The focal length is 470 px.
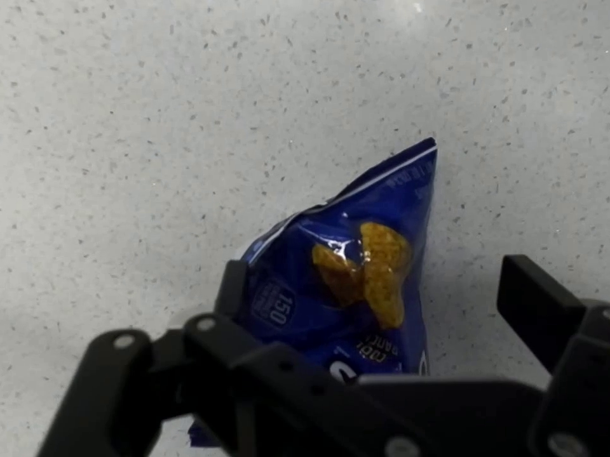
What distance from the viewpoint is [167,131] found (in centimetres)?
22.5

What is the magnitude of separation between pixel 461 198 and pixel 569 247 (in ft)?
0.20

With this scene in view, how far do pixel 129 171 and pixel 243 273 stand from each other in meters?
0.12

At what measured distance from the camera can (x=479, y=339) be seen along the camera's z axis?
0.823ft

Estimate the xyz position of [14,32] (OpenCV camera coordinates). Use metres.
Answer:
(-0.137, -0.093, 0.214)

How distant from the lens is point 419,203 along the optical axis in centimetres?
19.4

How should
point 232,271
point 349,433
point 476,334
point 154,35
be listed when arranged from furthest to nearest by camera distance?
point 476,334 > point 154,35 > point 232,271 > point 349,433

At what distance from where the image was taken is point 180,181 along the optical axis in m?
0.23

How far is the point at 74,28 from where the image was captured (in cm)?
21.4

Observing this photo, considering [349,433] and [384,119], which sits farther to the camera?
[384,119]

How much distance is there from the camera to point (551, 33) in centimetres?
21.6

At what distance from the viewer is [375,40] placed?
217 millimetres

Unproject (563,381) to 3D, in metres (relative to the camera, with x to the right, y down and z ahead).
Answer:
(0.048, 0.029, 0.089)

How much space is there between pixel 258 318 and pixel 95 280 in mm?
118

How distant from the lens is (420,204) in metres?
0.20

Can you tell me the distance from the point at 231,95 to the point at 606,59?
6.81 inches

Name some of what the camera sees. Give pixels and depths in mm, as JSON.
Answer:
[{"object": "packet", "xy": [315, 299], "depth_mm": 178}]

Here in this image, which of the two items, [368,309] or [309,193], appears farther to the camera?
[309,193]
